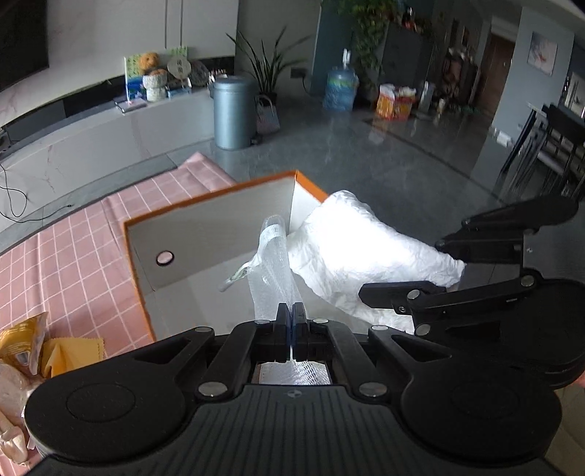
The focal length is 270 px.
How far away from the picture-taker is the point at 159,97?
3.927 feet

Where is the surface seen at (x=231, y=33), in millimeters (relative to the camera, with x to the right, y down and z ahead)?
(-400, -1349, 1324)

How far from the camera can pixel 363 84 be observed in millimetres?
2173

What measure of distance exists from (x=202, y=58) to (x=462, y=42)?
422.6cm

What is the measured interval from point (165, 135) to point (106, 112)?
0.382 m

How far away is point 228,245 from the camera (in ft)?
1.024

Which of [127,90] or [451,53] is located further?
[451,53]

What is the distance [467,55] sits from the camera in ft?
10.142

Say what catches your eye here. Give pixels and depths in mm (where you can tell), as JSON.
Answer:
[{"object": "blue water jug", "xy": [339, 89]}, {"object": "potted plant", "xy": [264, 69], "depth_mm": 1526}, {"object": "dark grey glossy tiled floor", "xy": [384, 146], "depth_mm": 1750}, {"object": "grey cylindrical bin", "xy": [234, 111], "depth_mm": 1279}]

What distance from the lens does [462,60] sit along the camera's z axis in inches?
120.92

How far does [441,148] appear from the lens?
1.946 m

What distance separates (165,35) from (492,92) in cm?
521.2

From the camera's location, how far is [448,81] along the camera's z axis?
3.234 meters

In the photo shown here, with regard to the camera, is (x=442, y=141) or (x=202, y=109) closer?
(x=202, y=109)

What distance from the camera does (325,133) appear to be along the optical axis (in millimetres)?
1760

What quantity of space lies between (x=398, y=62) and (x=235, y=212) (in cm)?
272.2

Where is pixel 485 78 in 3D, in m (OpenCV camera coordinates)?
(3.581, -3.112, 3.437)
